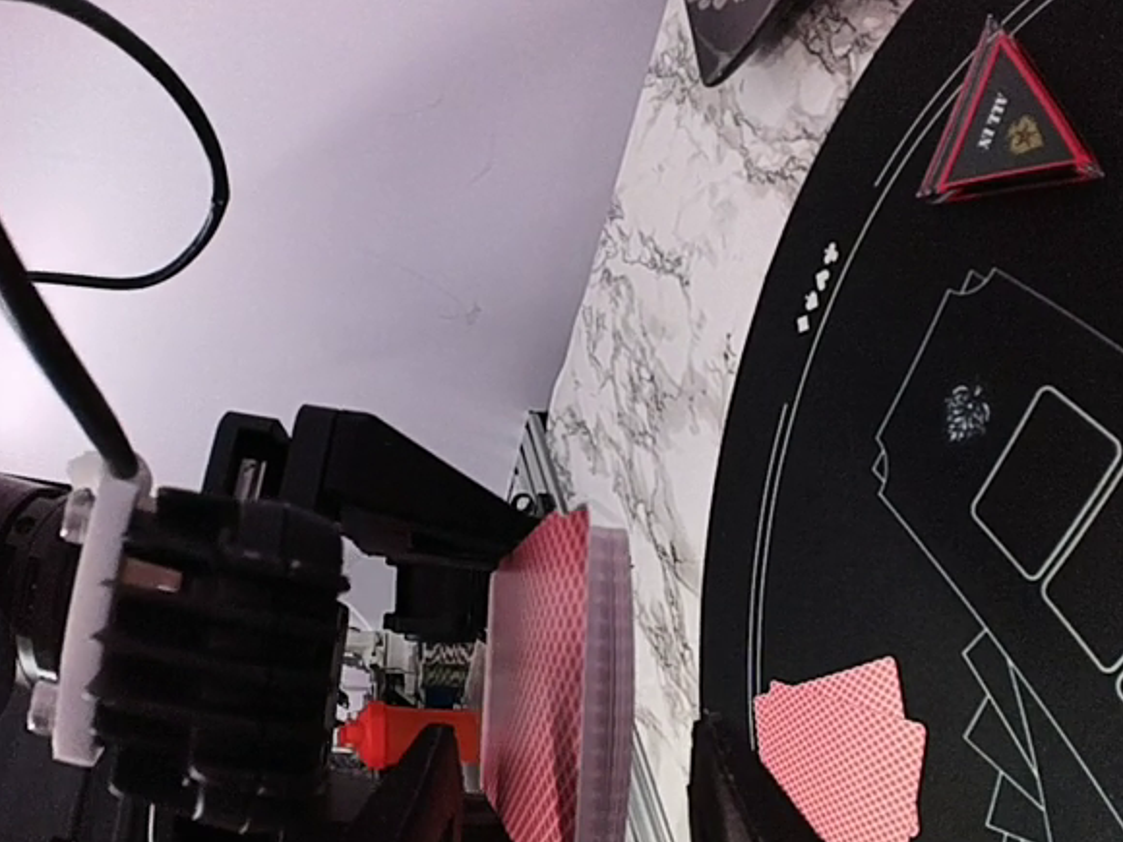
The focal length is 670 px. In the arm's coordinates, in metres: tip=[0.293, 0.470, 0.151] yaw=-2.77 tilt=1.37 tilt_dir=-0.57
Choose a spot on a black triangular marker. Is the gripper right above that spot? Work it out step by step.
Black triangular marker: at (1007, 138)
Where the gripper would land: (1057, 680)
Offset right in the image ≈ 0.045 m (measured parallel to the ground, though from here the point appears left of the landing spot)
Offset up in the image ≈ 0.150 m
Image right, in the arm's axes = (cos(yaw), sin(yaw)) = (cos(-2.77), sin(-2.77)) = (-0.932, -0.363)
Image up, in the arm's axes = (-sin(yaw), cos(yaw)) = (0.363, -0.932)
Move = offset right × image right + offset up × image up = 0.045 × (-0.932, -0.363) + 0.150 × (0.363, -0.932) = (0.013, -0.156) m
Goal = tip + move = (0.293, 0.470) + (0.013, -0.156) = (0.306, 0.314) m
Distance to move = √(0.013² + (-0.156)²) = 0.157 m
Lined up (within 0.02 m)? 0.157 ≥ 0.02, so no
